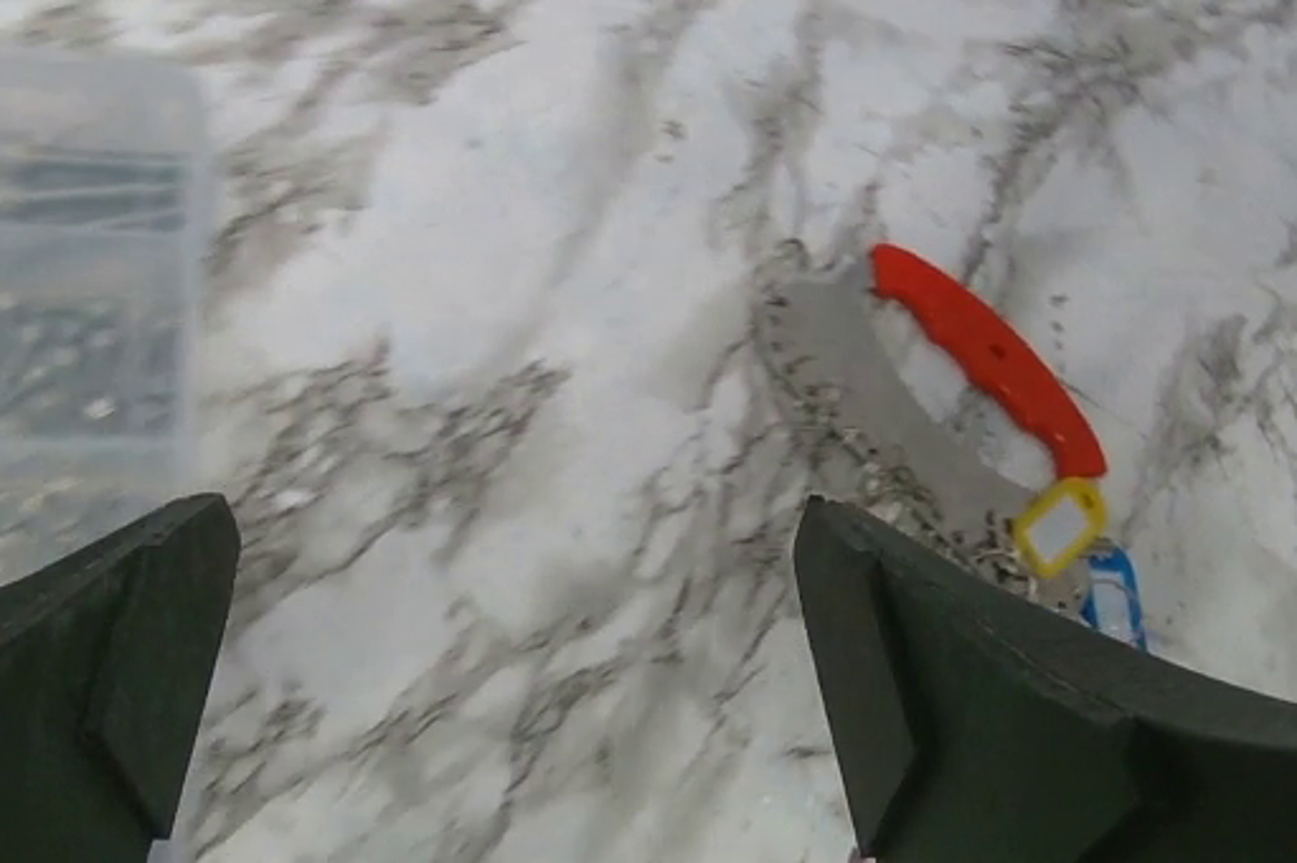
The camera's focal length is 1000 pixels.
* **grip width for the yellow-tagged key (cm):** 2.5
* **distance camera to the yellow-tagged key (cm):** 35.2
